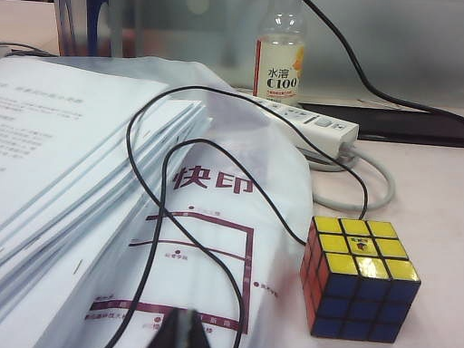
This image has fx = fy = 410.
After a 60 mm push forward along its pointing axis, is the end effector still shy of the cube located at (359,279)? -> yes
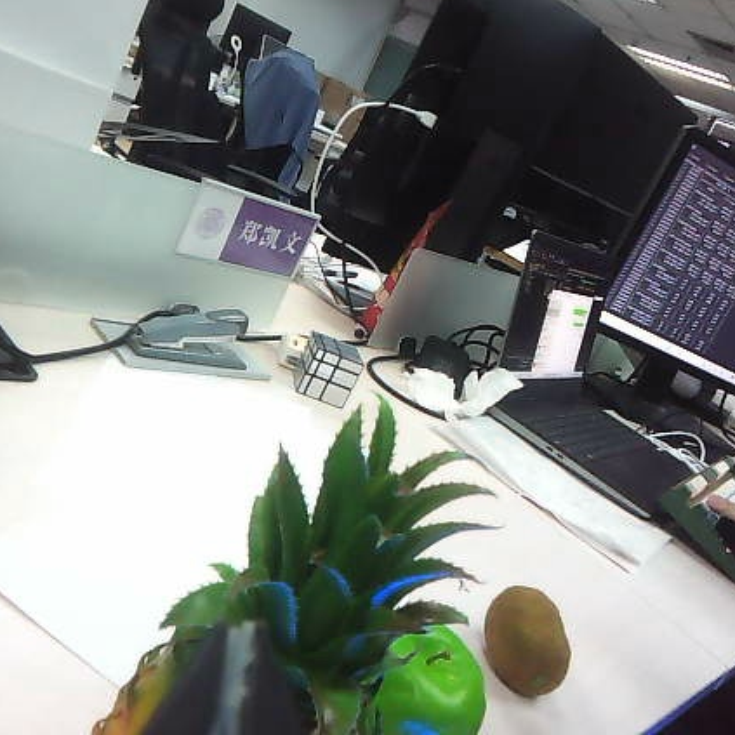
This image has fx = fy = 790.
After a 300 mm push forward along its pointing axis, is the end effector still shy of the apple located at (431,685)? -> no
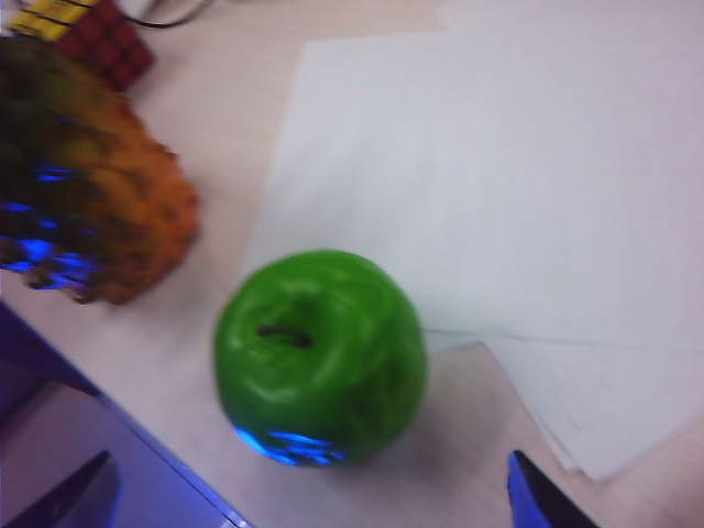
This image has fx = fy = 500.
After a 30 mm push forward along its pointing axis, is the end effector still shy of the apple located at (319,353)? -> yes
